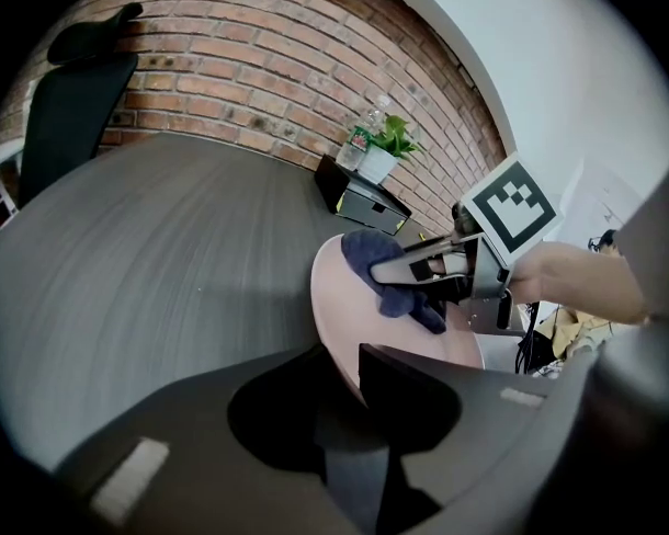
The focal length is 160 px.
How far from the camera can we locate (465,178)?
2.268 ft

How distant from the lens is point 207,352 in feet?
0.288

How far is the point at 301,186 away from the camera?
1.222 ft

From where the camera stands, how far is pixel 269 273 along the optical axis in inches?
6.29

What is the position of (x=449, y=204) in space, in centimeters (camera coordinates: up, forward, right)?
(36.6, 80.5, 65.8)

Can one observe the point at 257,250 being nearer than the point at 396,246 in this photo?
Yes

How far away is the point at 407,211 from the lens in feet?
1.319

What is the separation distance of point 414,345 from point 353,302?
0.081 m

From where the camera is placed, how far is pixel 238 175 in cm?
27.5

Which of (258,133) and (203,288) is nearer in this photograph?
(203,288)

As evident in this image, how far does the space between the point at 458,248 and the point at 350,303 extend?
0.115m

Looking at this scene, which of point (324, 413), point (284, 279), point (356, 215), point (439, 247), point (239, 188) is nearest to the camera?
point (324, 413)

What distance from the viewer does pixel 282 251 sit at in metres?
0.190

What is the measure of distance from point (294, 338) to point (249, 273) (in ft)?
0.243

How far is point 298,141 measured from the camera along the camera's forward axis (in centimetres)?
44.9

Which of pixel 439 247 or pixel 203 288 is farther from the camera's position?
pixel 439 247

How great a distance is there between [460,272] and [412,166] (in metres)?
0.676

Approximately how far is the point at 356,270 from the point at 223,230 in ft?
0.543

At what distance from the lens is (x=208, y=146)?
0.321 metres

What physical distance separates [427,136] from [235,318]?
82.1cm

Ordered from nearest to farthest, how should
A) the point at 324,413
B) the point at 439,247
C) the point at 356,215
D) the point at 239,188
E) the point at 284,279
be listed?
the point at 324,413 → the point at 439,247 → the point at 284,279 → the point at 239,188 → the point at 356,215

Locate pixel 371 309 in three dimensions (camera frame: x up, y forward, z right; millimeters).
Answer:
(-47, 180, 41)

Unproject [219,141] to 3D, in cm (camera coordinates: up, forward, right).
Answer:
(37.9, 37.1, -34.8)
